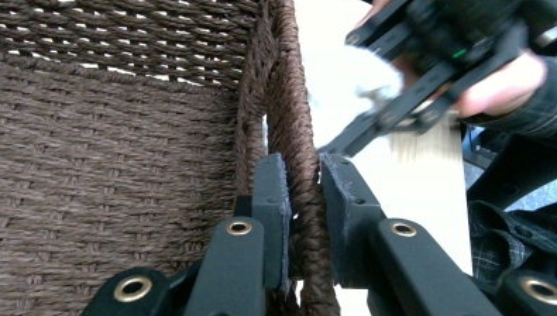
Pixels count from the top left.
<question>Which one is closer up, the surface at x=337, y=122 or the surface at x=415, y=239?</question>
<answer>The surface at x=415, y=239, it seems.</answer>
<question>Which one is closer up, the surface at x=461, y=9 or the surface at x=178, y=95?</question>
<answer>The surface at x=461, y=9, it seems.</answer>
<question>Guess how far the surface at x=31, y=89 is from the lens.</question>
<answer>About 21.8 centimetres from the camera.</answer>
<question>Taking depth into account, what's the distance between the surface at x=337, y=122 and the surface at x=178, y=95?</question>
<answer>Estimated: 14.5 centimetres.</answer>
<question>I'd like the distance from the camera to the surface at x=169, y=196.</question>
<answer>I'd say 20.4 centimetres.</answer>
